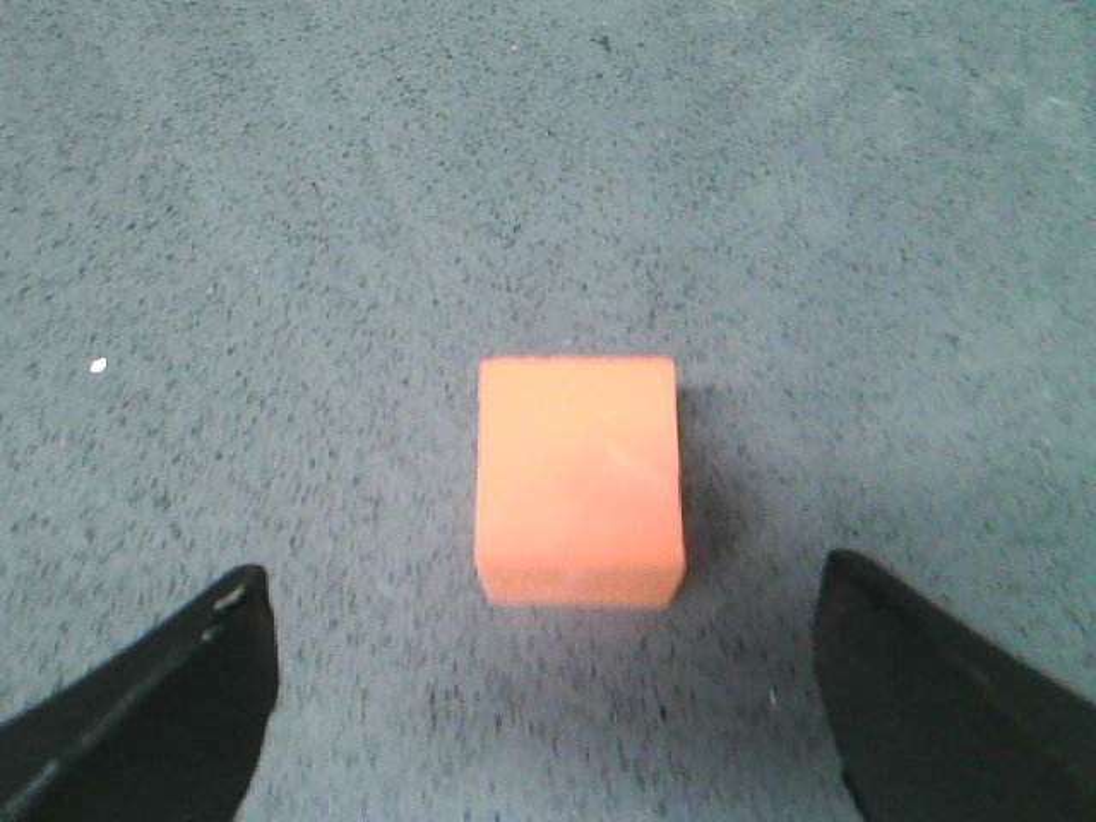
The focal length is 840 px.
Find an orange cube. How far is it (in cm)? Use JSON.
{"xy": [577, 478], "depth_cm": 24.0}
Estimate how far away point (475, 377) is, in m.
0.323
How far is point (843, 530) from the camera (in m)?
0.295
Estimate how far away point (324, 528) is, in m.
0.298
